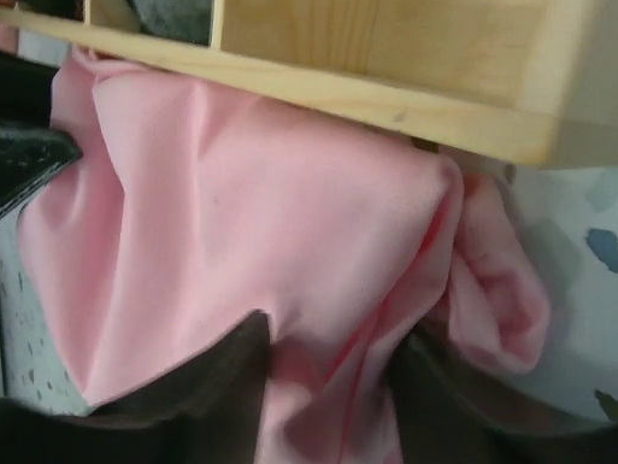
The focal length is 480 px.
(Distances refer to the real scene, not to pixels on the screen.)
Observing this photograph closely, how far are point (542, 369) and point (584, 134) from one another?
71 millimetres

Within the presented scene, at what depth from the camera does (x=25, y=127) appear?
0.669 ft

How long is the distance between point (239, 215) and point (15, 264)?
45.9cm

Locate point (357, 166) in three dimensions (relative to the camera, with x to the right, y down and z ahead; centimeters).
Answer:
(1.1, -1.5, 10.8)

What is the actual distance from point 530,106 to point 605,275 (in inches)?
2.46

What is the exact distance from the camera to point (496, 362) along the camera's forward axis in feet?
0.37

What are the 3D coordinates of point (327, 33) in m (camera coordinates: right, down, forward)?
(0.005, -0.051, 0.126)

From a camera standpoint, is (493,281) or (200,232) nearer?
(493,281)

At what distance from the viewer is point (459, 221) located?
11.2 centimetres

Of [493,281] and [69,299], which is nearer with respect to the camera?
[493,281]

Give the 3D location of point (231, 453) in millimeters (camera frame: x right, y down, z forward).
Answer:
(-14, 39, 82)

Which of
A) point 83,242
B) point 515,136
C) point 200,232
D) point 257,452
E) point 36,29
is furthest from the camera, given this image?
point 83,242

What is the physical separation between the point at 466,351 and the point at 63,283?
0.19 metres

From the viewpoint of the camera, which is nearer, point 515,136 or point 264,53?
point 515,136

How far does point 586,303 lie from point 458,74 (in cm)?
6.4

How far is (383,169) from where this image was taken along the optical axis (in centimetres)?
10.4

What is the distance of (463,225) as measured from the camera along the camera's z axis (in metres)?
0.11

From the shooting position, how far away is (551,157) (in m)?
0.06

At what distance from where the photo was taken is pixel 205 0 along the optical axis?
5.37 inches

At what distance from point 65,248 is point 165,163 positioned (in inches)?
3.33

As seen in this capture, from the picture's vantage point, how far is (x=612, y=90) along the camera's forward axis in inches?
2.74

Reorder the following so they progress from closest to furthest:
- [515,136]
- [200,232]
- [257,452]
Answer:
[515,136] < [257,452] < [200,232]

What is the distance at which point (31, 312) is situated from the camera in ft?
1.58
